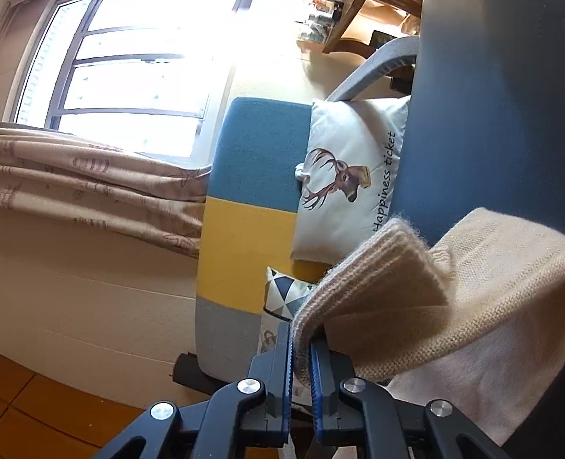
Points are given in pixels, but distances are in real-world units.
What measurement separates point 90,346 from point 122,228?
796 millimetres

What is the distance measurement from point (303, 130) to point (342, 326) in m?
0.88

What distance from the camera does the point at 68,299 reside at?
45.58 inches

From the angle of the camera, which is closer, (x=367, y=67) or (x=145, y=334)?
(x=367, y=67)

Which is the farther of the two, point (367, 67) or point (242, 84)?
point (242, 84)

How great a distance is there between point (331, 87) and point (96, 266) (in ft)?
4.55

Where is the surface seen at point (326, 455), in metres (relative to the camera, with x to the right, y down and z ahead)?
(0.079, 0.424, 0.401)

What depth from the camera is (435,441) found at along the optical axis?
0.05 meters

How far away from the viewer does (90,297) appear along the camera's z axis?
3.860 ft

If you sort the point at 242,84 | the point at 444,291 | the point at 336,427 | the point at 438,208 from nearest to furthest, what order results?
1. the point at 336,427
2. the point at 444,291
3. the point at 438,208
4. the point at 242,84

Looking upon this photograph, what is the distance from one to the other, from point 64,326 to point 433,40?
6.194ft

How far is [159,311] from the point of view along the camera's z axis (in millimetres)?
1237

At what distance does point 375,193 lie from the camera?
2.287ft

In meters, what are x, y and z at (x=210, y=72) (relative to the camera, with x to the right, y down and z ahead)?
(-0.354, -0.769, 1.189)

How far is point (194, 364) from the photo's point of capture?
1.19 metres

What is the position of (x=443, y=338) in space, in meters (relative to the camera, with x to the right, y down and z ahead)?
(0.065, 0.043, 0.094)

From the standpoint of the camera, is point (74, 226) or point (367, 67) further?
point (74, 226)

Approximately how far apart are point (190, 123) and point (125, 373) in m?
1.38

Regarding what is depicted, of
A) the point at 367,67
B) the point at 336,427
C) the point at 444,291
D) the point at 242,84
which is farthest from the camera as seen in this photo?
the point at 242,84

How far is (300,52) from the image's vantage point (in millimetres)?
1112

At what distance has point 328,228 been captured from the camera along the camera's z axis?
2.497 feet

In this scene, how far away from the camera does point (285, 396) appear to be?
2.91 inches

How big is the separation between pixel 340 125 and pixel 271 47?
0.68 metres
